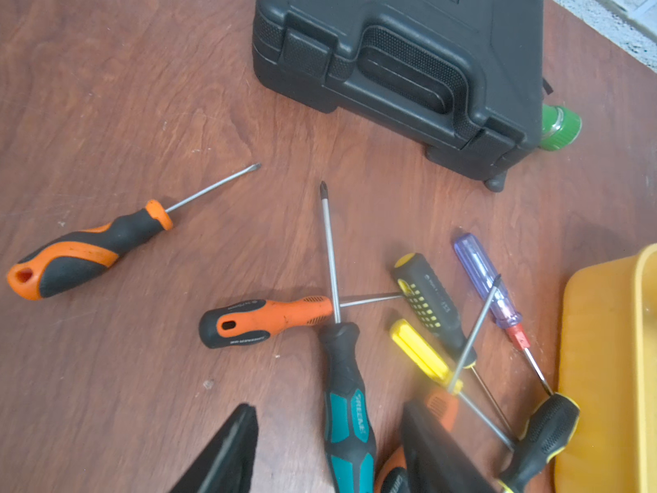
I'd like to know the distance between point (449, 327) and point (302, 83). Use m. 0.207 m
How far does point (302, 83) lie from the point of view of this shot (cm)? 21.6 cm
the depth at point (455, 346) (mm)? 210 mm
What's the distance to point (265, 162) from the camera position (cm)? 22.0 cm
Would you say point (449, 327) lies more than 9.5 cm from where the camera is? yes
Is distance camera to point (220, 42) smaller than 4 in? no
